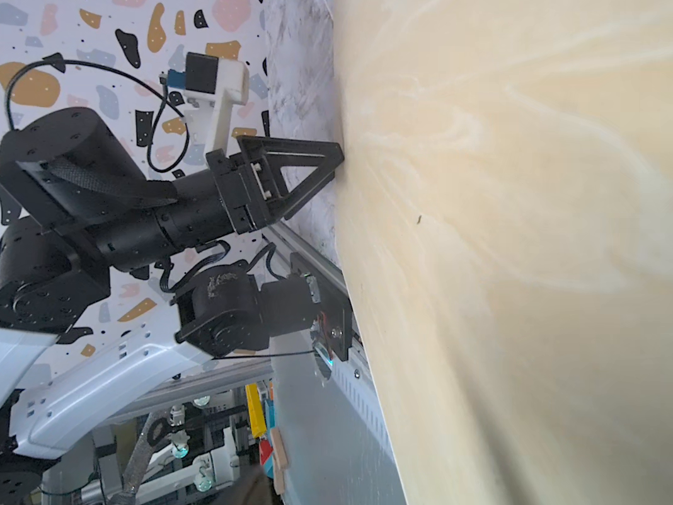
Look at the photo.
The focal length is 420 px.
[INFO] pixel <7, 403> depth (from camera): 19.5 inches.
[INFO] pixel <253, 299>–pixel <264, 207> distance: 7.1 inches.
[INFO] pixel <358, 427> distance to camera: 19.3 inches.
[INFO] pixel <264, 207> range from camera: 13.8 inches.
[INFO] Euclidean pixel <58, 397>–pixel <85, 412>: 1.1 inches.
